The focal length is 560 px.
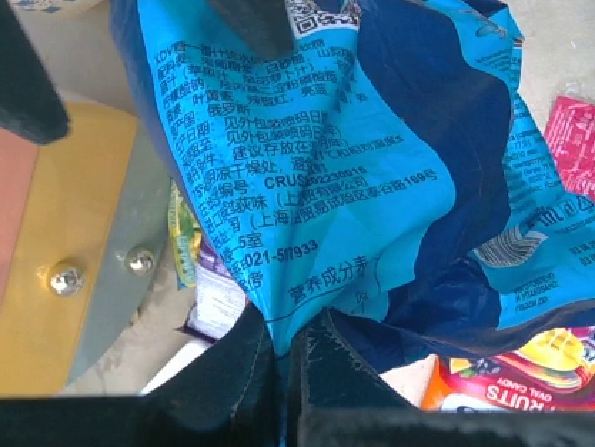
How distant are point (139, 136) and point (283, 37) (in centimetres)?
29.7

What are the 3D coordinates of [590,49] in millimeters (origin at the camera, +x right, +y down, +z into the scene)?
(197, -117, 360)

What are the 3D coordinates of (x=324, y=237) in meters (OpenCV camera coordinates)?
(0.006, 0.003, 0.112)

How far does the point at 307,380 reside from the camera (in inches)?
3.31

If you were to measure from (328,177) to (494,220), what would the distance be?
0.055 metres

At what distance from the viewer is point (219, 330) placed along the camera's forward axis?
1.476 ft

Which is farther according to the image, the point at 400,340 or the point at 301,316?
the point at 400,340

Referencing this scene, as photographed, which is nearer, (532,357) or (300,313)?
(300,313)

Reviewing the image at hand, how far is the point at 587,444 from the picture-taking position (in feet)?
0.102

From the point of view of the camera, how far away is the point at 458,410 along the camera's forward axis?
0.107 ft

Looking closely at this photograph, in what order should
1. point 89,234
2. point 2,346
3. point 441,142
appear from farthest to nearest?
1. point 89,234
2. point 2,346
3. point 441,142

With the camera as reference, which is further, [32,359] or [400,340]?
[32,359]

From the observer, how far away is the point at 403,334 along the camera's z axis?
14.1cm

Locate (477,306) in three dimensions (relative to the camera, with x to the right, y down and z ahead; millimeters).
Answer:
(48, 22, 147)

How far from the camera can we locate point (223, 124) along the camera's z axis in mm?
117

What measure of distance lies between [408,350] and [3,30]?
0.453 ft

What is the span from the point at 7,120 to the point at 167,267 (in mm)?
366

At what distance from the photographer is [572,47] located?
36.4 centimetres

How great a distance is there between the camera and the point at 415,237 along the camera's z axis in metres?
0.125

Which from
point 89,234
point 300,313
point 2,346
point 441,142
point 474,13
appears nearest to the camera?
point 300,313

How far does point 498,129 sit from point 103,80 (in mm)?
443

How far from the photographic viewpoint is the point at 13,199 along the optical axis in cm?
31.8

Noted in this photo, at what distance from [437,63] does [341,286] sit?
7.3cm
